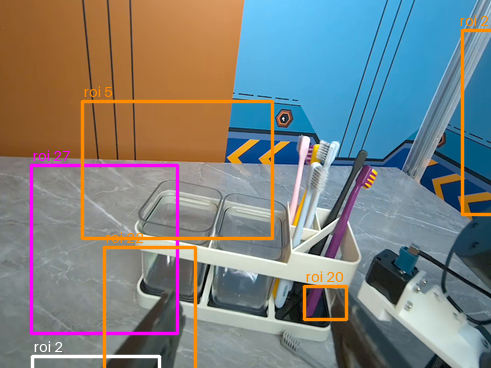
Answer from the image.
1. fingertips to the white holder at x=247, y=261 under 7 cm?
No
